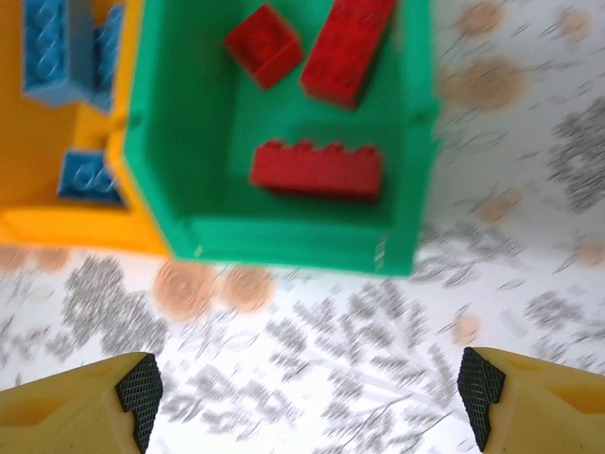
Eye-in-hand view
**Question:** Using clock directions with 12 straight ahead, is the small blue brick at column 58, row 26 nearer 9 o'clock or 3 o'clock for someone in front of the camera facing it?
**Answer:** 3 o'clock

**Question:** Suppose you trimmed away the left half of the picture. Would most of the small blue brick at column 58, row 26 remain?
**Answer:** No

